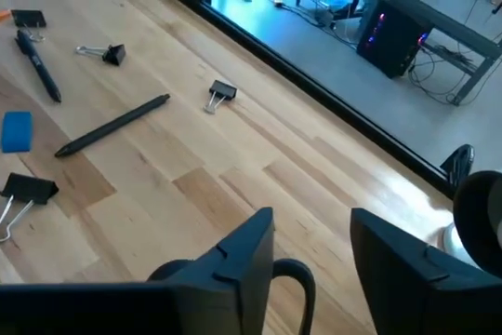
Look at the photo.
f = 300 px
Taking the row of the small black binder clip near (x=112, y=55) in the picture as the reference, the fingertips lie below it.
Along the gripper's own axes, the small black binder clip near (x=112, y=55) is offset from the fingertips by 25 cm to the left, 6 cm up and 33 cm forward.
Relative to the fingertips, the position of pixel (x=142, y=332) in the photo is lower.
